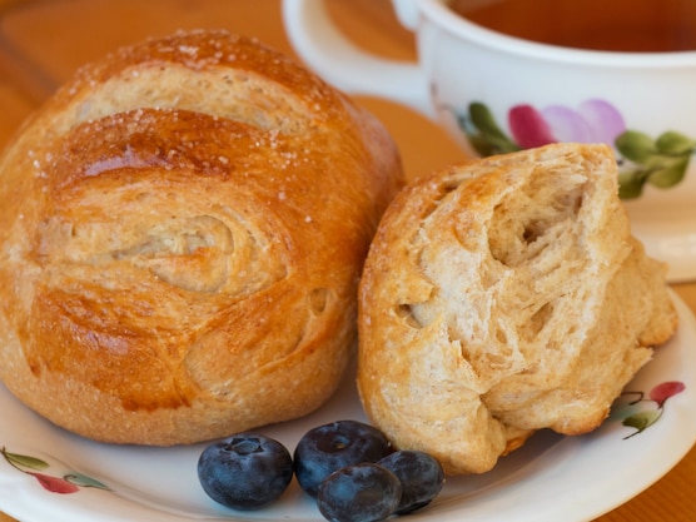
**Question:** Width of the bread roll located at (505,304) greater than 3 centimeters? Reply YES or NO.
**Answer:** YES

**Question:** How wide is the blueberry located at (245,471) where the fingers would close on it in centimeters?
**Answer:** 1.5 centimeters

